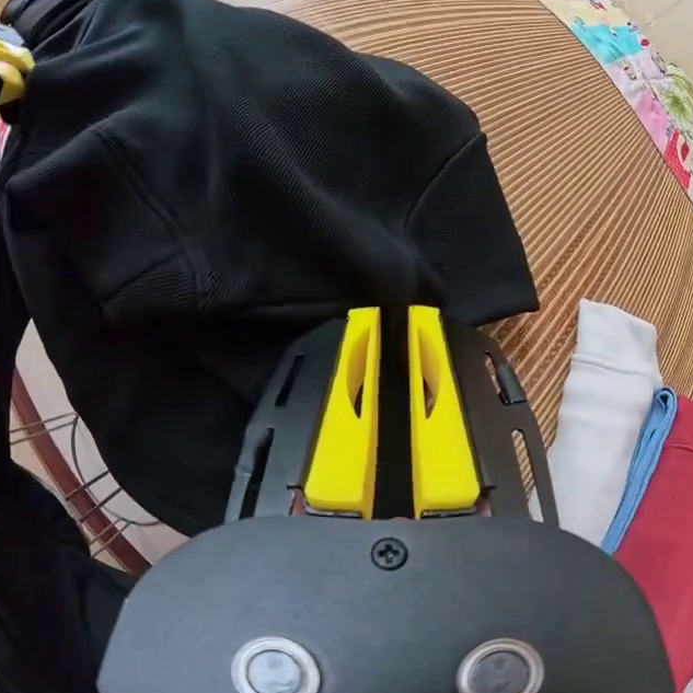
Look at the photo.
Which of these is closer to the viewer: the point at (649, 409) or the point at (634, 141)?
The point at (649, 409).

By what amount is the point at (587, 76) deeper than the point at (614, 466)? No need to be exact. Say it as you would aloud.
One hundred twenty-five millimetres.

What's the z-distance of the point at (608, 476) from the camera? No need to be exact. Say it as you would aloud.
One hundred ninety-nine millimetres.

Give me the depth of the point at (550, 111). No need to be exact. Say it as you would aloud.
Three hundred millimetres.

